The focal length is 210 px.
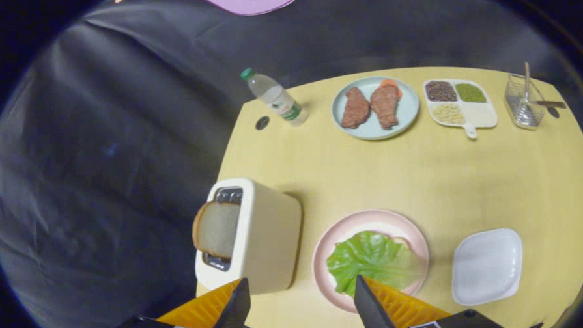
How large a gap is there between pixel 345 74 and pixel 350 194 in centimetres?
53.9

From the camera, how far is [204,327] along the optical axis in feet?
0.210

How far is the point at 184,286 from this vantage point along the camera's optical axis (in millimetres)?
711

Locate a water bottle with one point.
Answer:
(275, 96)

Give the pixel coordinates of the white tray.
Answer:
(487, 265)

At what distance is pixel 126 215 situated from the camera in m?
0.579

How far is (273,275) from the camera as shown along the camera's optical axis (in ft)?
1.089

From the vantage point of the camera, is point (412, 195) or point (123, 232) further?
point (123, 232)

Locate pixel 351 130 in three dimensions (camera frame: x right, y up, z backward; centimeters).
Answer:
(13.4, 9.1, -46.9)

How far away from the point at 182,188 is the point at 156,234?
0.237m

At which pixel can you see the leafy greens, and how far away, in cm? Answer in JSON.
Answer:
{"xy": [372, 260], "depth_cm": 30.5}

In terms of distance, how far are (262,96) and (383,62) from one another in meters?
0.434

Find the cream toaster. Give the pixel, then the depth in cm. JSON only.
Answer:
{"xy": [266, 237], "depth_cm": 33.1}

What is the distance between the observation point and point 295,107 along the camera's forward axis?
21.10 inches

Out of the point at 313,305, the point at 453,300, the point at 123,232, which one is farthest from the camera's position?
the point at 123,232

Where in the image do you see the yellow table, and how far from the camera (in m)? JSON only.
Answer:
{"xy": [455, 179], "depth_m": 0.308}

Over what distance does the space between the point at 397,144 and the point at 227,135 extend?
0.718 metres

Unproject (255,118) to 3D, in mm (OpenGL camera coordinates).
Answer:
(-126, 186, -724)

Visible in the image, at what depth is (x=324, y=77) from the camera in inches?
28.93

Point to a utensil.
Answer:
(524, 101)

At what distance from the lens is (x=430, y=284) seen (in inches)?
9.69

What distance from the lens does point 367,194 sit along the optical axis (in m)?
0.391

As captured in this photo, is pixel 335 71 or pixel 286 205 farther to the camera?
pixel 335 71
